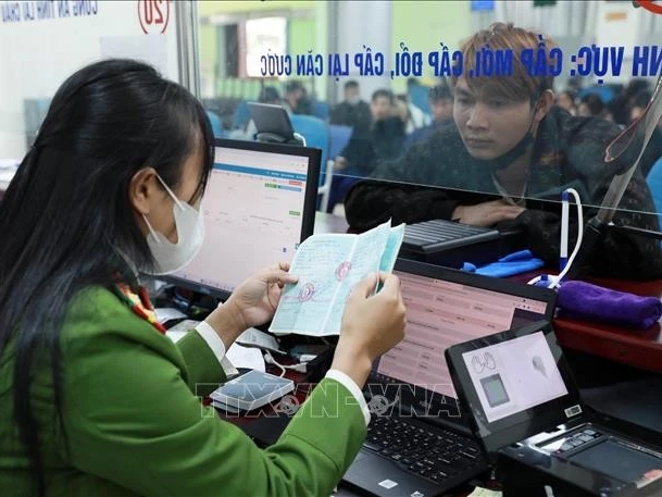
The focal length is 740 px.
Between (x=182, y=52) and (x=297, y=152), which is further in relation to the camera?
(x=182, y=52)

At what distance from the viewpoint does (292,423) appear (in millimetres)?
876

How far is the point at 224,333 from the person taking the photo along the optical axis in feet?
3.86

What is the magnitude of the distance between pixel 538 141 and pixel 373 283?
0.66m

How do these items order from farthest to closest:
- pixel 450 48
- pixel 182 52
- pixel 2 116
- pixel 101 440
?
pixel 2 116 → pixel 182 52 → pixel 450 48 → pixel 101 440

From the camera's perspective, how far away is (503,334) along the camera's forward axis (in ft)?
3.24

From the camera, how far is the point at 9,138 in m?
3.05

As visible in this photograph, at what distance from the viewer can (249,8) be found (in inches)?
86.5

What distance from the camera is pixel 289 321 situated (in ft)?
3.66

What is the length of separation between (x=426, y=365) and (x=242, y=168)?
577mm

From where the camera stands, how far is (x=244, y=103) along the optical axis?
85.0 inches

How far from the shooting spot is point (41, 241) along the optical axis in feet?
2.58

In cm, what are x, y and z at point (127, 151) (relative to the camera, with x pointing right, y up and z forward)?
(-22, 10, 79)

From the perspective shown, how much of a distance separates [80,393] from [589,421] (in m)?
0.64

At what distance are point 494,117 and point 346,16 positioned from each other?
1022 millimetres

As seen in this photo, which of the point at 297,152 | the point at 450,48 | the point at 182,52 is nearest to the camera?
the point at 297,152

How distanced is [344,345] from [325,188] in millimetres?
1462

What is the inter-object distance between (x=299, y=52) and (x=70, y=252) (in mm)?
1279

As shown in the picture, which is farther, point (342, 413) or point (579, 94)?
point (579, 94)

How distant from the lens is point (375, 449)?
1.05 m

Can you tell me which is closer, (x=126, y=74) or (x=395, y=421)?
(x=126, y=74)

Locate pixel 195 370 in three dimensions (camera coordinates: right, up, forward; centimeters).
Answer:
(-21, -19, 112)

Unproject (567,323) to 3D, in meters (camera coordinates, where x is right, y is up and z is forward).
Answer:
(0.35, -0.11, 1.07)
